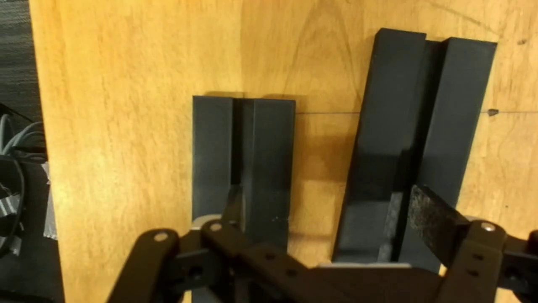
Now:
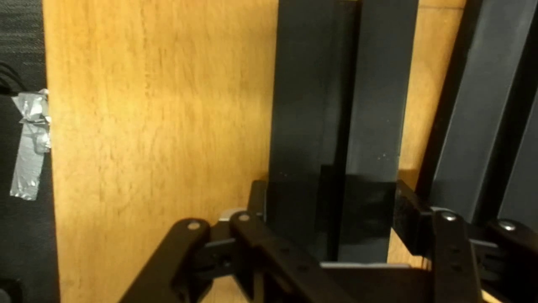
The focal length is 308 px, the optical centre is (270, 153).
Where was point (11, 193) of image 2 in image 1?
[44, 235]
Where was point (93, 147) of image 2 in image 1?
[82, 221]
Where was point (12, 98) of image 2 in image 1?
[42, 165]
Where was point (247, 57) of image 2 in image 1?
[183, 156]
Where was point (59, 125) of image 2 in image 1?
[59, 206]
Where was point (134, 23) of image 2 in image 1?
[104, 135]
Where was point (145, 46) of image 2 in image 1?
[112, 151]
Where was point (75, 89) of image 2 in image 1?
[68, 181]
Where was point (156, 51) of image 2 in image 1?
[119, 154]
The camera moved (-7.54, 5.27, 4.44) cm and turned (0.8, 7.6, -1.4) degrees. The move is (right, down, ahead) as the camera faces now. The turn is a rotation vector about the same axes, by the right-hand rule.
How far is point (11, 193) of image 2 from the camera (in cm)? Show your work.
Same point in image 1: (44, 235)
Lens distortion: small
Corrected for the turn = (44, 235) rotated by (-0.8, -7.6, 1.4) degrees = (-30, 243)
Shift in y = 243 − 193 = 50 px
Pixels from centre = 243 − 153 = 90 px
Depth = (focal length × move down − pixels from centre × move ahead) ÷ shift = (308 × 5.27 − 90 × 4.44) ÷ 50 = (1623.16 − 399.6) ÷ 50 = 1223.56 ÷ 50 = 24.5 cm
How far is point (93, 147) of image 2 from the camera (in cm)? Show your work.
Same point in image 1: (82, 221)
Lens distortion: small
Corrected for the turn = (82, 221) rotated by (-0.8, -7.6, 1.4) degrees = (18, 227)
Shift in y = 227 − 147 = 80 px
Pixels from centre = 227 − 153 = 74 px
Depth = (focal length × move down − pixels from centre × move ahead) ÷ shift = (308 × 5.27 − 74 × 4.44) ÷ 80 = (1623.16 − 328.56) ÷ 80 = 1294.6 ÷ 80 = 16.2 cm
